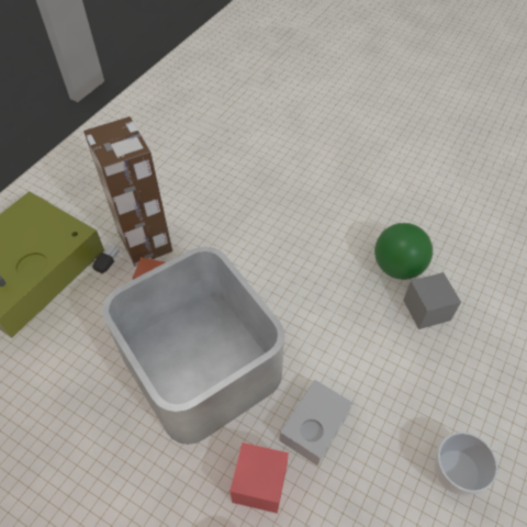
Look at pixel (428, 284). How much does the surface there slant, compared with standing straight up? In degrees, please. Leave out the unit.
90
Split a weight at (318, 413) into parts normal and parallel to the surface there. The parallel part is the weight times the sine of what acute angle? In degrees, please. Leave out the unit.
1
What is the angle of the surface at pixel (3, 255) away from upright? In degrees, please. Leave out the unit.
90
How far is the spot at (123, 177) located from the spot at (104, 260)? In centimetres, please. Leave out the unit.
13.7
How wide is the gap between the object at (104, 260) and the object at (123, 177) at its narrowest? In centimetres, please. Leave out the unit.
0.8
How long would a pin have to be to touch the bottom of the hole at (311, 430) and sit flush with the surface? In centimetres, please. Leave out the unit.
0.6
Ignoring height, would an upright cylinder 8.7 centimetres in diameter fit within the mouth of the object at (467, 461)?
No.
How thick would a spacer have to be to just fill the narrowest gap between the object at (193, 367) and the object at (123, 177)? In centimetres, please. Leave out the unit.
7.3
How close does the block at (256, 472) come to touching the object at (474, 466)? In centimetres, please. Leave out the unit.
13.4
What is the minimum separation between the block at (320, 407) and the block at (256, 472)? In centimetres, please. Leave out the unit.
1.6
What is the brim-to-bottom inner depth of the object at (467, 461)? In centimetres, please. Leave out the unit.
3.2
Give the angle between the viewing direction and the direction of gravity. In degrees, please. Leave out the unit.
36
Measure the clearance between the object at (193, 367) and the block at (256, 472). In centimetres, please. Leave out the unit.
3.6
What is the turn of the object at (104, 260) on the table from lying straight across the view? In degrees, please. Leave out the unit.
64
